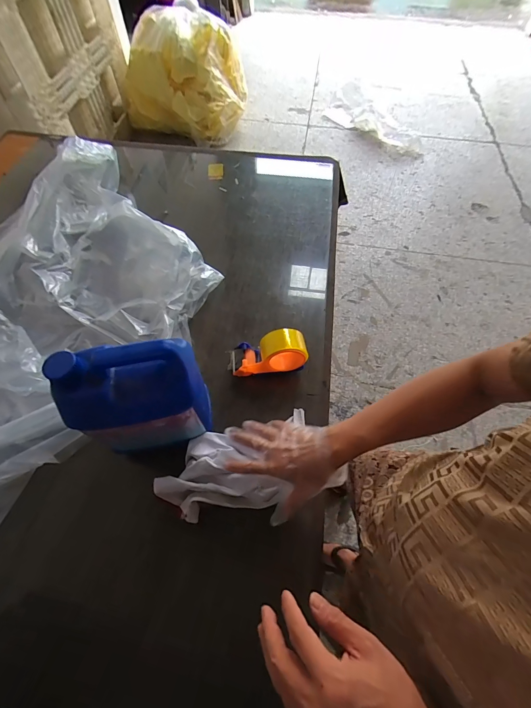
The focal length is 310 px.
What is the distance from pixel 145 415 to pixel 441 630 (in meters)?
0.383

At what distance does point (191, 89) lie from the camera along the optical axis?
2074 millimetres

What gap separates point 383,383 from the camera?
5.027 feet

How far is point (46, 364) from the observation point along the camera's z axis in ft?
1.230

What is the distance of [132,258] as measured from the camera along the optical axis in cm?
79.1

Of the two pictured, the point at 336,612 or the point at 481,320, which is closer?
the point at 336,612

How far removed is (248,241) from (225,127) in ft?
6.919

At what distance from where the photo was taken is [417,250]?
2.060 meters

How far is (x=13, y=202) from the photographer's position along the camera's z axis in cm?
119.5

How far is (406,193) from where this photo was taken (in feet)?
7.828

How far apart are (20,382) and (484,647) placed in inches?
30.71

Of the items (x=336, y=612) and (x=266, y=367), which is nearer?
(x=336, y=612)

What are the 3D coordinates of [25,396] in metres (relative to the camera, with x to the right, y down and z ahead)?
(-0.485, 0.086, 0.624)

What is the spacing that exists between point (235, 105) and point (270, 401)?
2.591 meters

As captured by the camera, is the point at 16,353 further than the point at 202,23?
No

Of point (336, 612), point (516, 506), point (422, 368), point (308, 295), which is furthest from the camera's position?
point (422, 368)

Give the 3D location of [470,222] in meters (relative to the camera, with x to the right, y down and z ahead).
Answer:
(1.461, -0.943, 2.211)

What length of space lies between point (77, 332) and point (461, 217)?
2.585 meters

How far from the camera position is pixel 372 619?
44.2 cm

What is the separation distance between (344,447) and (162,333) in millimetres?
443

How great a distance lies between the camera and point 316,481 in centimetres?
44.3

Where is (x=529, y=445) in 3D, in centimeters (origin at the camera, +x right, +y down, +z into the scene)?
(20.5, 7.1, 24.0)

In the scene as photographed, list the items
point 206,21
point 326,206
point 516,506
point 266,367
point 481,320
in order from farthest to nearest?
point 206,21 > point 481,320 > point 326,206 > point 266,367 > point 516,506
